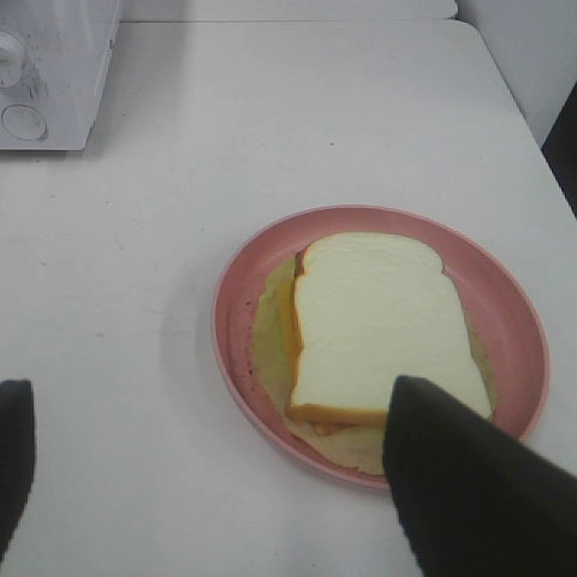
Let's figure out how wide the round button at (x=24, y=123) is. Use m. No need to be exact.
Around 0.03 meters.
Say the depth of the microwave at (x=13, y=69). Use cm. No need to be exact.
Around 44 centimeters.
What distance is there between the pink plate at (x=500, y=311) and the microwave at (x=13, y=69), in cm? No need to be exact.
Around 39 centimeters.
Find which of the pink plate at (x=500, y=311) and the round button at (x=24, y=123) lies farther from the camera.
The round button.
